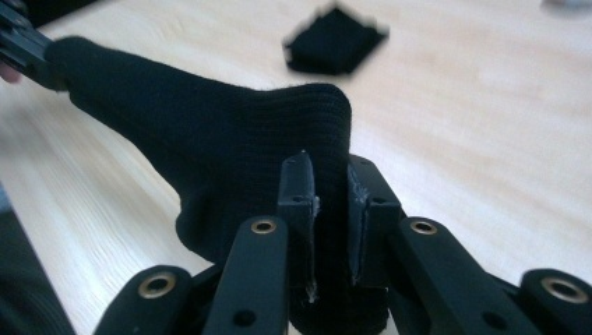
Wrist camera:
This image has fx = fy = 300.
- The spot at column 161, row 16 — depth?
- ~41.7 cm
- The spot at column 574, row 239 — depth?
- ~17.5 cm
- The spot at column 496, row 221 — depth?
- ~18.7 cm
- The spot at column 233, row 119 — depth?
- ~12.4 cm
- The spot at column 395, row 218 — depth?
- ~7.3 cm
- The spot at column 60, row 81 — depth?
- ~20.2 cm
